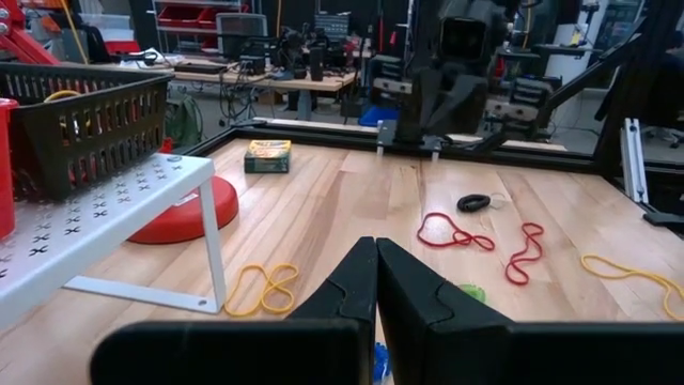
Prompt: Is the spot at pixel x=648, y=39 nearer than 30cm to the camera or not?
1: No
2: Yes
Response: 1: No

Prompt: Quick one: depth of the spot at pixel x=170, y=60?
1: 492cm
2: 226cm
3: 1071cm
Response: 2: 226cm

Prompt: depth from camera for the spot at pixel x=170, y=239
1: 38cm
2: 77cm
Response: 1: 38cm

Prompt: Please report the distance between the lens and the spot at pixel x=267, y=285.
1: 33cm
2: 51cm
3: 22cm
4: 14cm
Response: 1: 33cm

Prompt: How far is the spot at pixel x=516, y=309 from me, looking through this camera?
1: 104cm
2: 57cm
3: 32cm
Response: 3: 32cm

Prompt: Give the depth of the spot at pixel x=528, y=228 relative to the camera.
1: 210cm
2: 45cm
3: 97cm
Response: 2: 45cm

Prompt: The spot at pixel x=228, y=216 is how far from the camera?
1: 72cm
2: 15cm
3: 25cm
4: 43cm
Response: 4: 43cm

